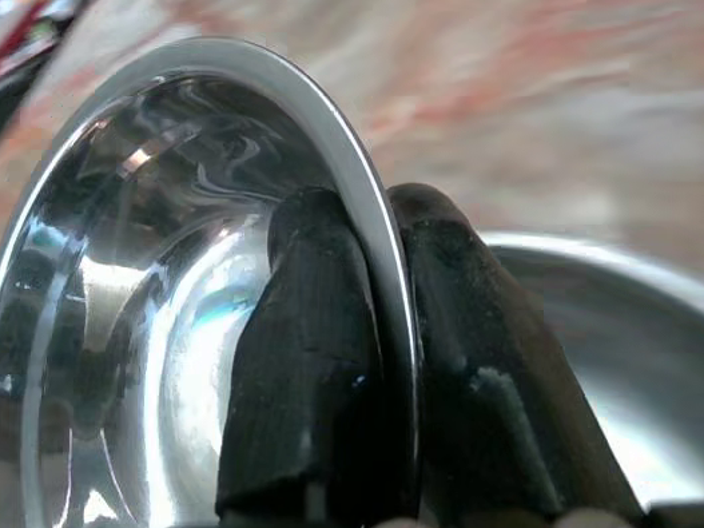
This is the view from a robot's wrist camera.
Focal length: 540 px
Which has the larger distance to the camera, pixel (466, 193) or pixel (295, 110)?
Pixel (466, 193) is the farther one.
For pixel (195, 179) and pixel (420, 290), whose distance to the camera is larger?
I'd go with pixel (195, 179).
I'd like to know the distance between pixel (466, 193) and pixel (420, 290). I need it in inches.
Close to 5.8 in.
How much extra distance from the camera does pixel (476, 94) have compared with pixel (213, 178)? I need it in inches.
Something like 3.9 in.
